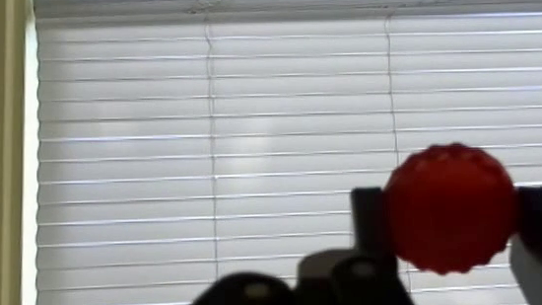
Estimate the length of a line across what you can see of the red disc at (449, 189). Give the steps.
True span ≈ 2.8 cm
Edges: (446, 145), (456, 270)
Span in the image = √((456 − 446)² + (270 − 145)²) = 125 px
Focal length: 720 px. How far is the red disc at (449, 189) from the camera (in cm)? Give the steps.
Distance = focal length × true span / span in the image = 720 × 2.8 / 125 = 16.1 cm
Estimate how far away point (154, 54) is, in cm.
75.9
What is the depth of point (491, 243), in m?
0.161
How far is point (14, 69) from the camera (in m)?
0.732
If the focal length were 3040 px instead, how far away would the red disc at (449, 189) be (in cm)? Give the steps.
Distance = focal length × true span / span in the image = 3040 × 2.8 / 125 = 68.1 cm
